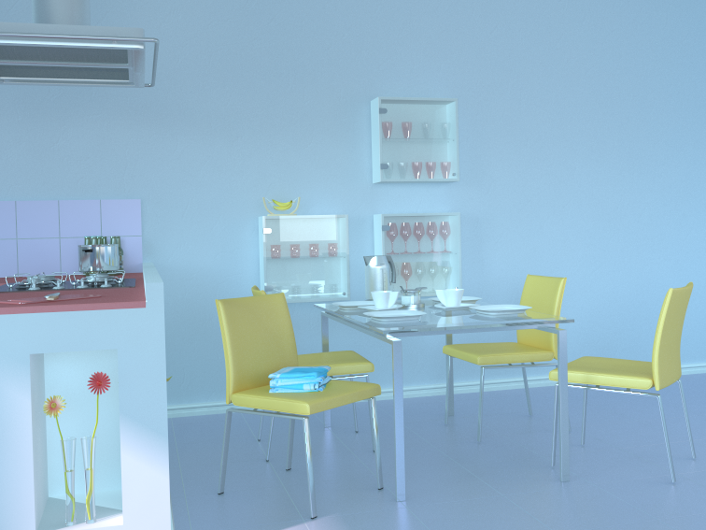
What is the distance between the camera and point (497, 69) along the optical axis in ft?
15.4

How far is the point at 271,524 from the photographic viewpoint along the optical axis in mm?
2676

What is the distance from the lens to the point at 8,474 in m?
2.27

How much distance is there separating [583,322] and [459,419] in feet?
4.10

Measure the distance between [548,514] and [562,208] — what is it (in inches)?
98.5

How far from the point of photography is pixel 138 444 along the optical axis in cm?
235

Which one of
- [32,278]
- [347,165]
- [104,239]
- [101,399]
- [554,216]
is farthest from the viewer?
[554,216]

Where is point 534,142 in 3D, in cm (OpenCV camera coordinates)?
(106, -71, 477)

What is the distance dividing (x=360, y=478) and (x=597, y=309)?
2.33 meters

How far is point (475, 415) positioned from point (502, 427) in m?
0.28

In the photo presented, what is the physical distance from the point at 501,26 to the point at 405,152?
1.00 metres

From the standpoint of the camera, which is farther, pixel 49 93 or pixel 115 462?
pixel 49 93

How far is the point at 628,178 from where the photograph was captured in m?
4.93

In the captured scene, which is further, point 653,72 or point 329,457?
point 653,72

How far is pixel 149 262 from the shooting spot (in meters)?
4.26

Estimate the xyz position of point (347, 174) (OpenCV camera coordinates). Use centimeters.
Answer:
(-3, -49, 450)

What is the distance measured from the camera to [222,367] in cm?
436

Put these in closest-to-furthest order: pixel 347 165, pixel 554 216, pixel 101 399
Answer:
pixel 101 399 → pixel 347 165 → pixel 554 216

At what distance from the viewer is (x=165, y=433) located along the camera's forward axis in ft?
7.77

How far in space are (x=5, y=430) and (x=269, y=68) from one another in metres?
2.62

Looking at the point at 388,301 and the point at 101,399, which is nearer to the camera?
the point at 101,399

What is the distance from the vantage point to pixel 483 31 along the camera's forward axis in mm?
4668

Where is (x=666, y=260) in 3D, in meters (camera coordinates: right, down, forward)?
(1.92, -0.03, 5.01)
